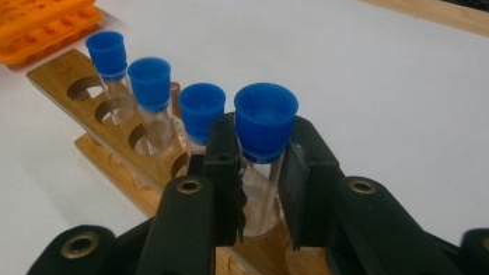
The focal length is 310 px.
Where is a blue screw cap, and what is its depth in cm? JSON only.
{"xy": [149, 70], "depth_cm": 12.2}
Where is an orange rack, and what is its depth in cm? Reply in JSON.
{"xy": [45, 14], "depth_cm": 32.1}
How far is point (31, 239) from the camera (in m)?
0.21
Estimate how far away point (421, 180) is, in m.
0.22
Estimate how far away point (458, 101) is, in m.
0.26
